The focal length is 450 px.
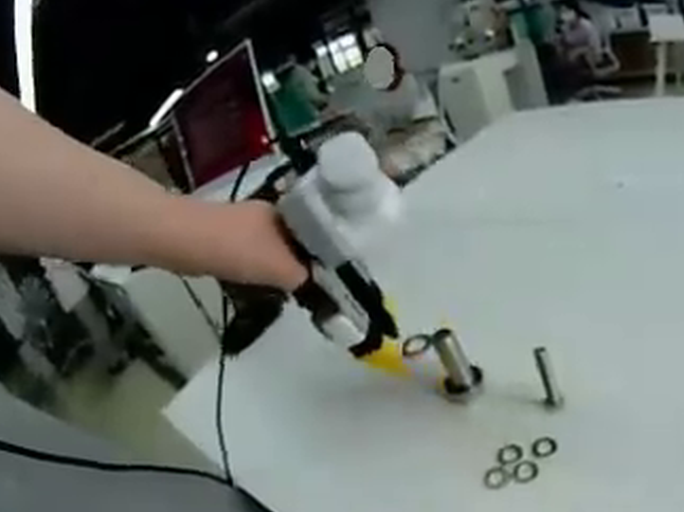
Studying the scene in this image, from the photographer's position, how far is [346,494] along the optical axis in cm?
32.9

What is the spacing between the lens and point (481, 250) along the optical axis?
1.868 ft

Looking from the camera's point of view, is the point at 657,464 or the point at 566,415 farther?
the point at 566,415

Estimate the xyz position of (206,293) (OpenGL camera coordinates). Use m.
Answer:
(-0.710, -0.166, -2.256)

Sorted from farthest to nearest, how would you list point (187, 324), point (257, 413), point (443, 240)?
1. point (187, 324)
2. point (443, 240)
3. point (257, 413)

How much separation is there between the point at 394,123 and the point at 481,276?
210.9 centimetres

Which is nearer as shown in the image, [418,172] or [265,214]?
[265,214]

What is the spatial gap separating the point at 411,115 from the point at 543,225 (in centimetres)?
197.6

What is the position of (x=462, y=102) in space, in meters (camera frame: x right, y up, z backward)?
(0.921, 1.295, -3.481)

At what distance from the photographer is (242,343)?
66.2 cm

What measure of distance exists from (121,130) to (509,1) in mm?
4565

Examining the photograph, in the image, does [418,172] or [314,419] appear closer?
[314,419]

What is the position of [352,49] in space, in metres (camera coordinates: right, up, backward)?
(-0.016, 2.620, -5.309)

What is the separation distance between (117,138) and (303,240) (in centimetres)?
575.9

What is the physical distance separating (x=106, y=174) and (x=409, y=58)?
5.564 meters

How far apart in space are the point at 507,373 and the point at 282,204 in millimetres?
233

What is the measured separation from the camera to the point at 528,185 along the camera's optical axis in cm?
69.6

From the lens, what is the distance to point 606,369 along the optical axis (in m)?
0.303

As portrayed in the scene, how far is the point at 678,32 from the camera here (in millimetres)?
1906

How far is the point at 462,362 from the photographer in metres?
0.343

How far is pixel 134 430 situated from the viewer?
2.360m

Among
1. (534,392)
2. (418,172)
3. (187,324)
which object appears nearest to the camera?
(534,392)

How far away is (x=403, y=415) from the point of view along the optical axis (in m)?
0.377
